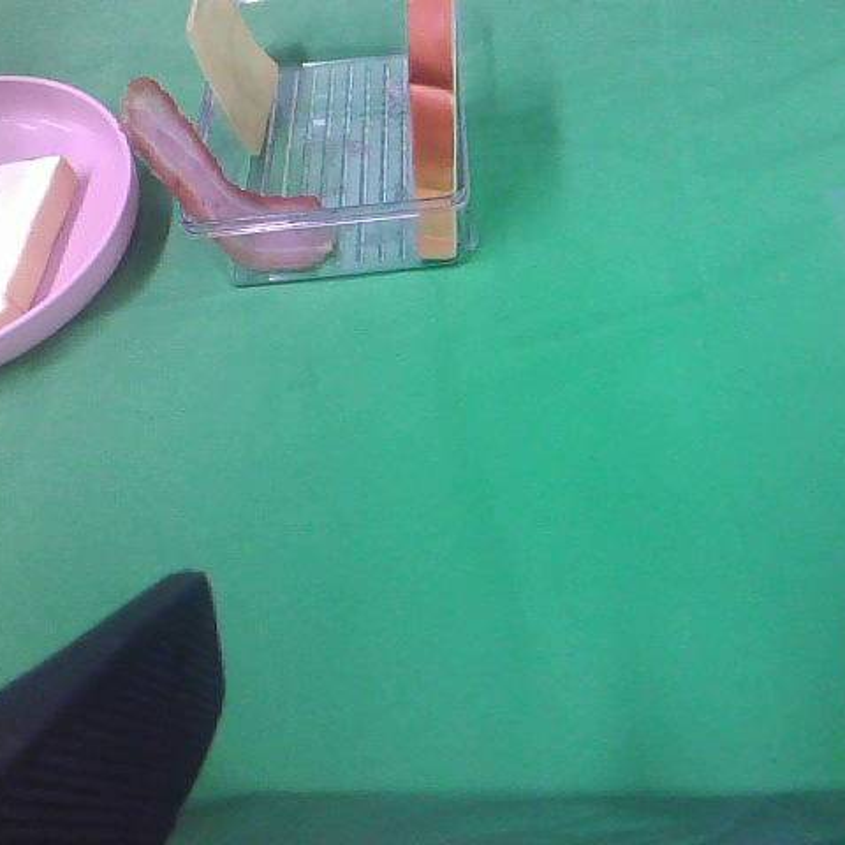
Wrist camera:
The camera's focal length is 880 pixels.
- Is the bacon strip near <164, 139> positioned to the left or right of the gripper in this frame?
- Left.
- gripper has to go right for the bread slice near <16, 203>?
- No.
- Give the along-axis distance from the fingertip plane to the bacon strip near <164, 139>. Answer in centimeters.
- 30.4 cm.
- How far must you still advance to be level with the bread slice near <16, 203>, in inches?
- 13.8 in.
